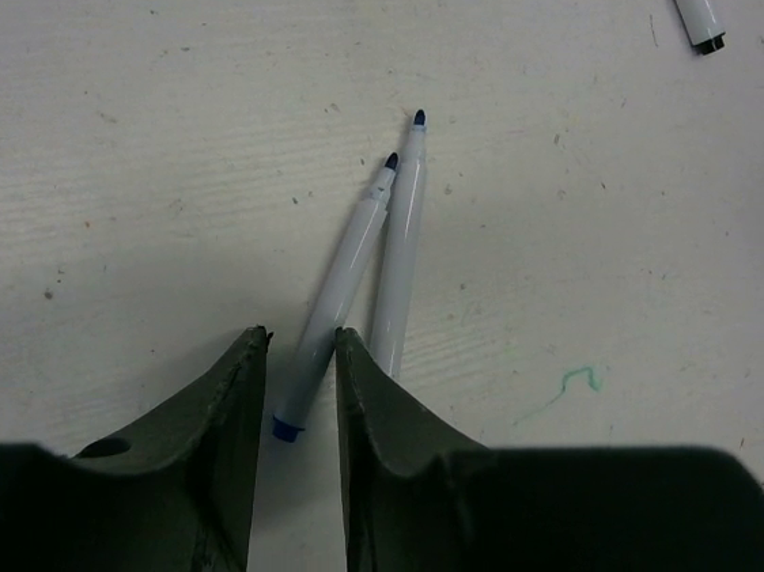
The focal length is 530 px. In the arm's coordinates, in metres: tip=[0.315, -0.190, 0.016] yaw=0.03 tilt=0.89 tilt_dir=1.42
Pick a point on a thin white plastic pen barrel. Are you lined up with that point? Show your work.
Thin white plastic pen barrel: pixel (333, 303)
Going straight down, the gripper lands at: (304, 334)
Error right in the image ≈ 0.008 m
Error up in the image ≈ 0.009 m
Image right, in the arm's axes = (cos(yaw), sin(yaw)) = (cos(0.03), sin(0.03)) = (1.000, 0.030)
Image up, in the arm's axes = (-sin(yaw), cos(yaw)) = (-0.030, 1.000)
Move = error right · image right + error up · image up = 0.008 · (1.000, 0.030) + 0.009 · (-0.030, 1.000) = (0.008, 0.009) m
New position = tip + move = (0.315, -0.190) + (0.008, 0.009) = (0.323, -0.181) m
Length of the move = √(0.008² + 0.009²) = 0.012 m
Lined up (within 0.02 m)? 0.012 < 0.02, so yes
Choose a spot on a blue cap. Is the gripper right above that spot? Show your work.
Blue cap: pixel (282, 430)
Going straight down, the gripper lands at: (304, 334)
Error right in the image ≈ -0.007 m
Error up in the image ≈ -0.027 m
Image right, in the arm's axes = (cos(yaw), sin(yaw)) = (cos(0.03), sin(0.03)) = (1.000, 0.030)
Image up, in the arm's axes = (-sin(yaw), cos(yaw)) = (-0.030, 1.000)
Move = error right · image right + error up · image up = -0.007 · (1.000, 0.030) + (-0.027) · (-0.030, 1.000) = (-0.006, -0.027) m
New position = tip + move = (0.315, -0.190) + (-0.006, -0.027) = (0.309, -0.217) m
Length of the move = √((-0.006)² + (-0.027)²) = 0.028 m
Lined up (within 0.02 m)? 0.028 ≥ 0.02, so no
